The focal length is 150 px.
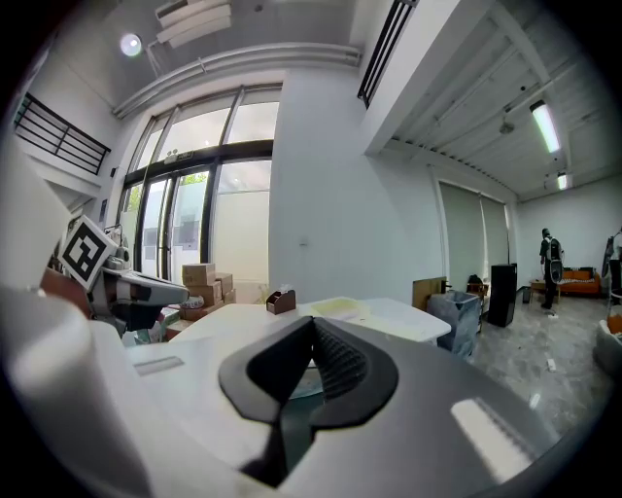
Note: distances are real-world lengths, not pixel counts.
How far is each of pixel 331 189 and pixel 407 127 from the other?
1.320m

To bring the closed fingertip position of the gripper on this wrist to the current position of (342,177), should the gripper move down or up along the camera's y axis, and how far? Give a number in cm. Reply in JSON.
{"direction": "up", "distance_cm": 86.3}

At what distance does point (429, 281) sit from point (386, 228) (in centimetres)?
93.8

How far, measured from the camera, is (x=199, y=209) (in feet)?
5.893

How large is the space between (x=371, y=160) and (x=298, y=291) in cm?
185.0

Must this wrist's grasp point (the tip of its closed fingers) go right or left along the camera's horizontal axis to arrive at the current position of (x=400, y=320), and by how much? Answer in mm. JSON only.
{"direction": "right", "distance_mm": 430}

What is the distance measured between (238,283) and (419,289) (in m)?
2.353

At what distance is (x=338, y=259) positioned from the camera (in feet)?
5.120

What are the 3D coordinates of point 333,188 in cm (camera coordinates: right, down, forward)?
(22.4, -66.2, 161.2)

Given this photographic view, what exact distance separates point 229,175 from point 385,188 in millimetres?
2192

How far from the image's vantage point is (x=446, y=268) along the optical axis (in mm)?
1647

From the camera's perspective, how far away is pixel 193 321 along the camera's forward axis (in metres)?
0.903

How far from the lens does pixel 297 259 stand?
5.018ft

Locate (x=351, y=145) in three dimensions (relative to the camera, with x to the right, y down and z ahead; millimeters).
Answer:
(484, -1316, 1675)

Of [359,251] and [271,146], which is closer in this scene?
[359,251]

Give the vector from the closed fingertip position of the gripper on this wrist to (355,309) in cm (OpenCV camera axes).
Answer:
(24.1, 31.4, 68.0)

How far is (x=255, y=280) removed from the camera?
1.811 metres

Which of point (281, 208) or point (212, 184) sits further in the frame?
point (212, 184)

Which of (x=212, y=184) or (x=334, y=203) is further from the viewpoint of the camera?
(x=212, y=184)

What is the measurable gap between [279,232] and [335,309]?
39.85 inches

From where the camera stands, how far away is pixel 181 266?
1714 millimetres

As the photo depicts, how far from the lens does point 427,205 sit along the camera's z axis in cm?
171.2

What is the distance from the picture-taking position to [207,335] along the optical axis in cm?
46.9

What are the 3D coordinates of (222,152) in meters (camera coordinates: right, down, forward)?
(-1.389, -1.410, 1.775)

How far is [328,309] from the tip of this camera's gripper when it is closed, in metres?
0.783
